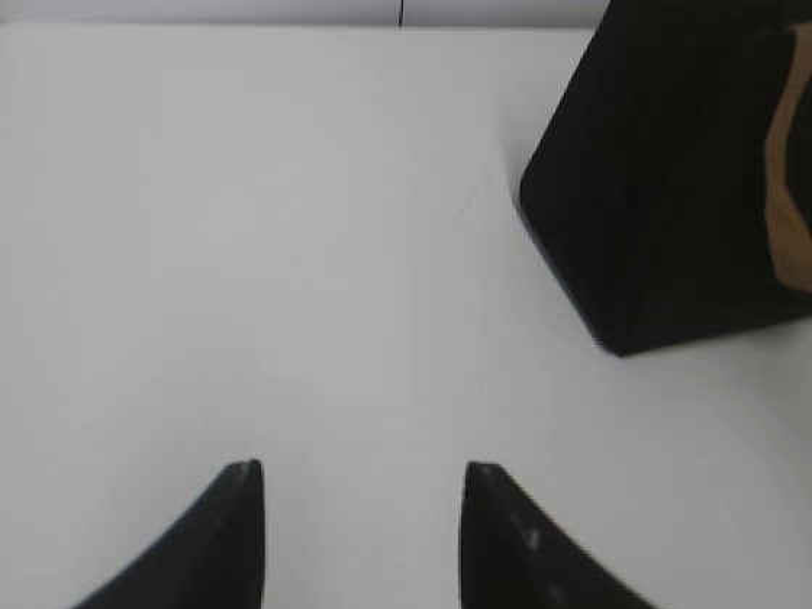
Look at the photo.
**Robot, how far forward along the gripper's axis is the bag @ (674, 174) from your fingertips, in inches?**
I'd say 11.0 in.

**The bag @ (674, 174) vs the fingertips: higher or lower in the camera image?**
In the camera image, the bag @ (674, 174) appears higher than the fingertips.

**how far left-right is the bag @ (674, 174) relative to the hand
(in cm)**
Should be 16.6 cm right.

